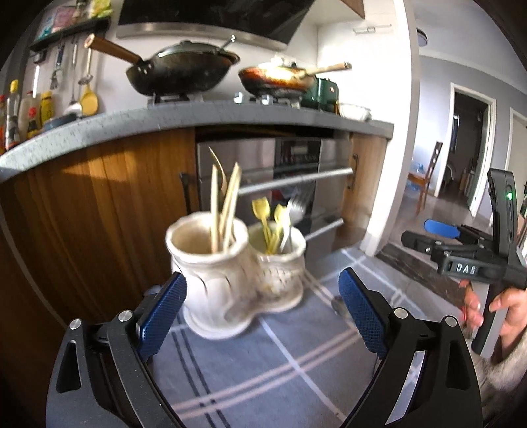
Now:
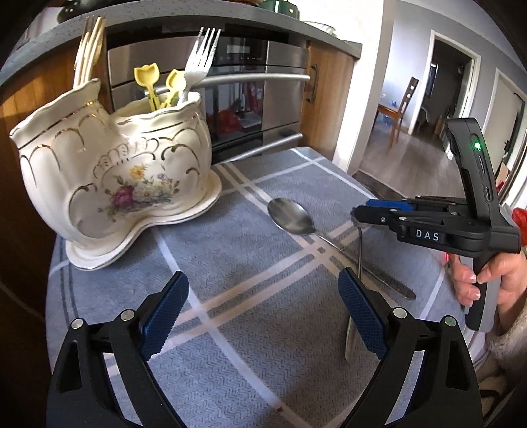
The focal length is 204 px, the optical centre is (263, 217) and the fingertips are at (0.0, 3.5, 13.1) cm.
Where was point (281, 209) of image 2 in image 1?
[339, 305]
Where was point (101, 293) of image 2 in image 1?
[220, 353]
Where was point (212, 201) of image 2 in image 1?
[299, 299]
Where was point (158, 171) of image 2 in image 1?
[280, 288]
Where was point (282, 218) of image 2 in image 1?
[340, 310]
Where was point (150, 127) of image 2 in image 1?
[281, 264]
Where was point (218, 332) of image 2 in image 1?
[305, 374]
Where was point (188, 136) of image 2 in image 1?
[300, 269]
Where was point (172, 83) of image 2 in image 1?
[278, 217]
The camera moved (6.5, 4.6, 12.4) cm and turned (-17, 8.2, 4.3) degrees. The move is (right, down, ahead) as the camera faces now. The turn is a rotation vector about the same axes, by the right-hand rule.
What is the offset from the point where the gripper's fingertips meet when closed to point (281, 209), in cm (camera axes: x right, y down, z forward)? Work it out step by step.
Same point in image 1: (339, 305)
Lens distortion: too large to triangulate
Depth ~ 19.9 cm
Right of the camera = (x - centre x) * depth / focal length = (281 - 263) * 19.9 / 204 = 1.8 cm
Down from the camera = (y - centre y) * depth / focal length = (209 - 217) * 19.9 / 204 = -0.8 cm
Offset = (right, down, depth) - fingertips = (1.8, -0.8, 19.9) - (0.0, 3.5, 13.1) = (1.8, -4.3, 6.8) cm
Is that point where the fingertips would close? no
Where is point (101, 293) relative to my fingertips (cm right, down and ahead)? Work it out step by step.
Same point in image 1: (220, 353)
Lens distortion: too large to triangulate
Depth ~ 12.8 cm
Right of the camera ~ -14.5 cm
Down from the camera ~ 6.8 cm
Offset = (right, down, depth) - fingertips = (-14.5, 6.8, 12.8) - (0.0, 3.5, 13.1) = (-14.5, 3.3, -0.3) cm
Is that point where the fingertips would close? no
